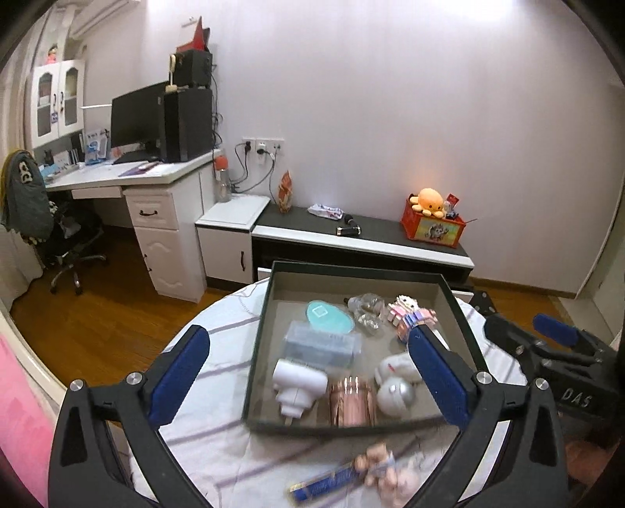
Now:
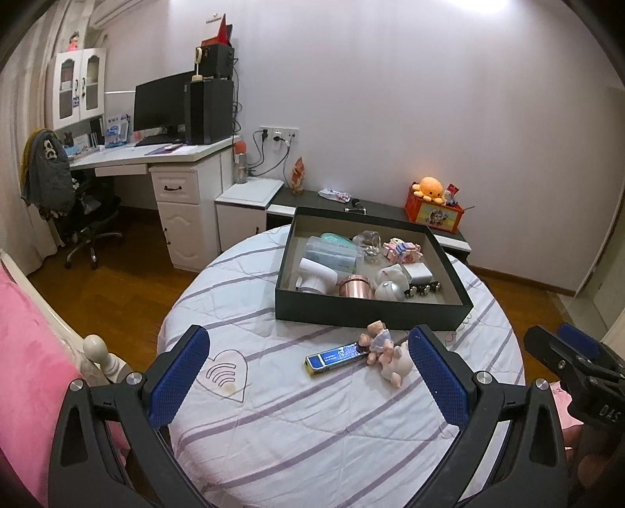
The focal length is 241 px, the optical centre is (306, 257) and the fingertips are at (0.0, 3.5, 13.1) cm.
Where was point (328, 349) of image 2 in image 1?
[316, 476]
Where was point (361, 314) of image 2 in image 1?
[358, 433]
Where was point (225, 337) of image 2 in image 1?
[191, 456]
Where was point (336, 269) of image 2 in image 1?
[325, 369]
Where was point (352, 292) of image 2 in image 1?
[347, 410]
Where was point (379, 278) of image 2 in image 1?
[384, 372]
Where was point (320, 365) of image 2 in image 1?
[306, 498]
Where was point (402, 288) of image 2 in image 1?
[413, 386]
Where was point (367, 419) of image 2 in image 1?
out of view
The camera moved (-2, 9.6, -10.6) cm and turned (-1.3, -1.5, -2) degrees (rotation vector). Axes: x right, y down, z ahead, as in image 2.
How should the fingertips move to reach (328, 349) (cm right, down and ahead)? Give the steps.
Match in image 1: (316, 476)
Lens distortion: too large to triangulate
Depth ≈ 27.7 cm
Right of the camera ≈ 2.6 cm
Down from the camera ≈ 11.2 cm
Offset = (right, down, depth) − fingertips = (2.6, 11.2, 27.7) − (0.0, 3.5, 13.1) = (2.6, 7.7, 14.6) cm
Is that point where the fingertips would close? no
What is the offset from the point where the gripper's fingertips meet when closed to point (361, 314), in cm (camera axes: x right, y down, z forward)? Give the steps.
Match in image 1: (358, 433)
Lens distortion: too large to triangulate
Depth ≈ 29.1 cm
Right of the camera ≈ 6.9 cm
Down from the camera ≈ 7.2 cm
Offset = (right, down, depth) − fingertips = (6.9, 7.2, 29.1) − (0.0, 3.5, 13.1) = (6.9, 3.7, 16.0) cm
Is that point where the fingertips would close? no
